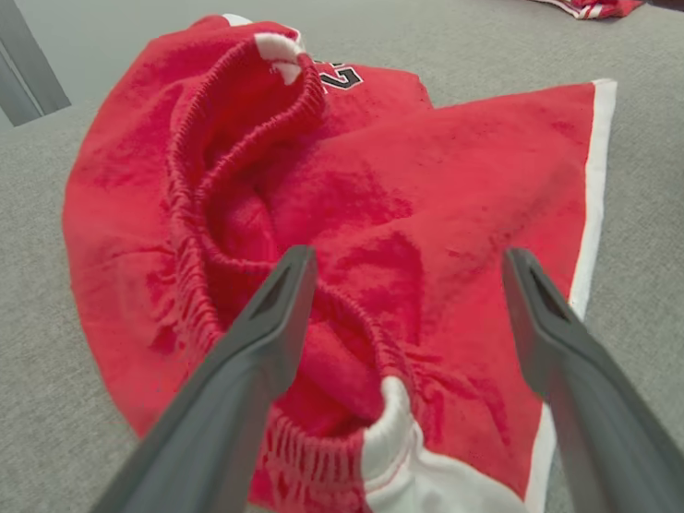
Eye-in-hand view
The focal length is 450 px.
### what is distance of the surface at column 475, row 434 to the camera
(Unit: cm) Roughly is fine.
12 centimetres.

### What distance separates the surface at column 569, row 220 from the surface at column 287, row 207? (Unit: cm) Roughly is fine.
12 centimetres.

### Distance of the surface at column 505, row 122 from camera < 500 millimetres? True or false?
True.

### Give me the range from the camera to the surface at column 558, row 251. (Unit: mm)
176 millimetres.

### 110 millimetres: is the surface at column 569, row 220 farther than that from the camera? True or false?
True.

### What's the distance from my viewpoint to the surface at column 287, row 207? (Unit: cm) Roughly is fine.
19 centimetres.

